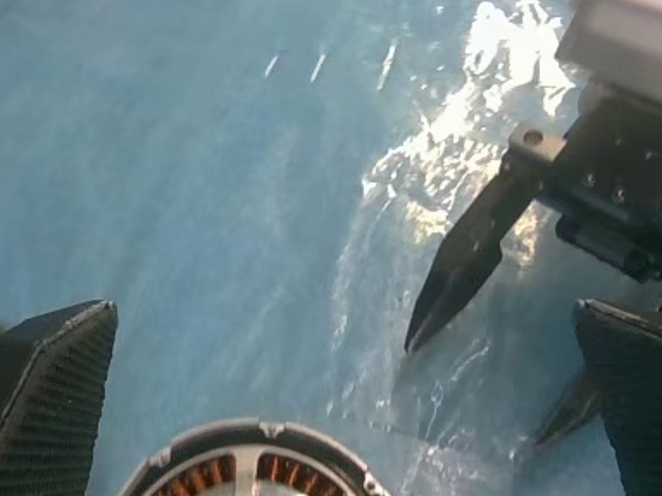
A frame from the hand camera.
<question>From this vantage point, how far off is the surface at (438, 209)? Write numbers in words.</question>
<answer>twenty-nine centimetres</answer>
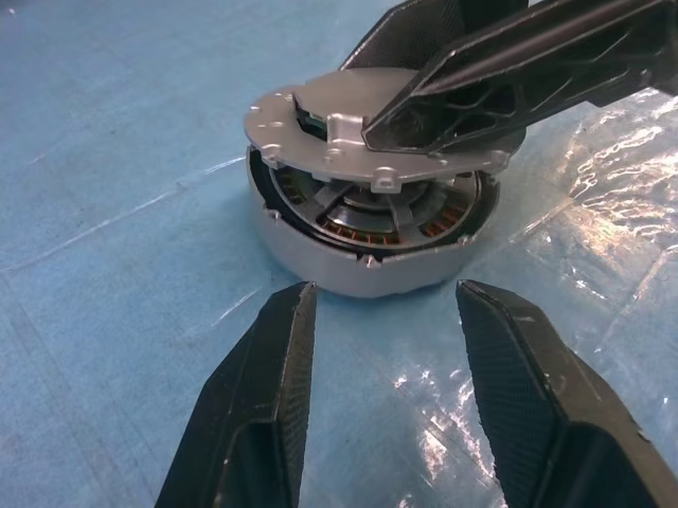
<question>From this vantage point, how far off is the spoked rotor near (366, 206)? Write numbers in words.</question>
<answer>thirteen centimetres</answer>
